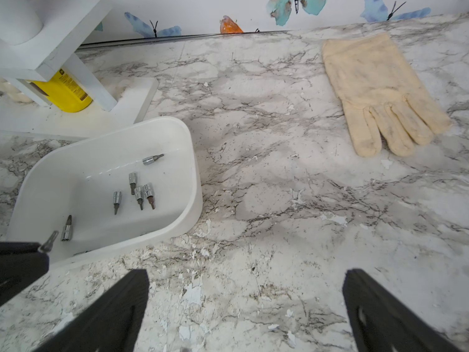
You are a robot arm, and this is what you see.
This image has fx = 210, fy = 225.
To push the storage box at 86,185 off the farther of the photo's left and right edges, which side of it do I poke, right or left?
Left

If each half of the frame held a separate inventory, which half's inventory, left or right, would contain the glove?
Right

